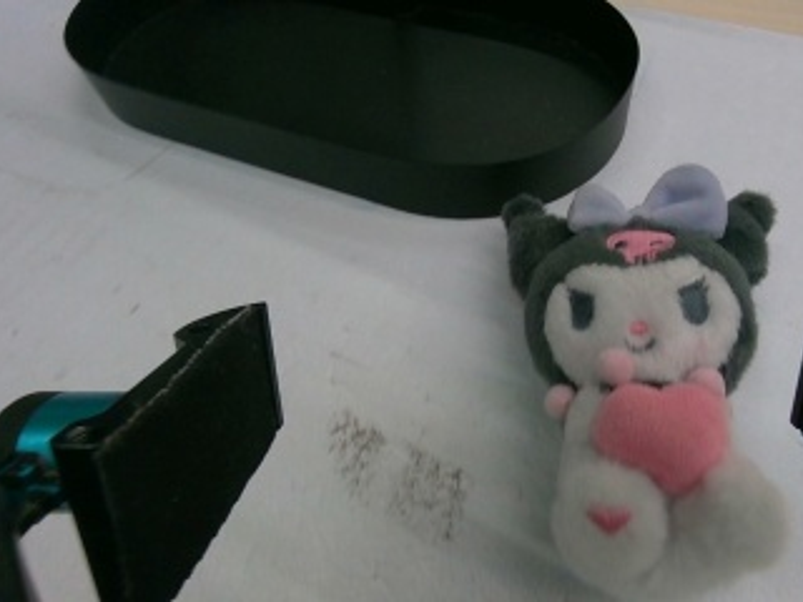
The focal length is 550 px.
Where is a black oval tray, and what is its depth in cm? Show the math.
Position in the image: (437, 106)
Edge pixels: (111, 109), (626, 109)
Size in the image = 626 − 111 = 515 px
Physical size ≈ 24.3 cm
Distance = focal length × physical size / size in the image = 550 × 24.3 / 515 = 26.0 cm
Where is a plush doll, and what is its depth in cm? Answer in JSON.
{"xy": [633, 279], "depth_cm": 14.3}
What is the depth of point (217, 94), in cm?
28.6
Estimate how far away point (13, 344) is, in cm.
20.3
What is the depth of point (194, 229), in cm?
23.2
